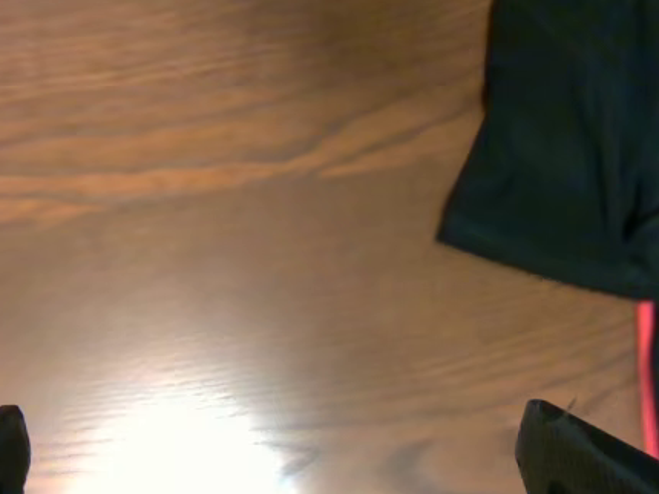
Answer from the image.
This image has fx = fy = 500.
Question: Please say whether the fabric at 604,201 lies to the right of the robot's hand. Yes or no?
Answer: Yes

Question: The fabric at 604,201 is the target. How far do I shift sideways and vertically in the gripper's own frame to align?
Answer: Right by 0.213 m, down by 0.025 m

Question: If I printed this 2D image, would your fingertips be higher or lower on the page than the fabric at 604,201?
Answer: Lower

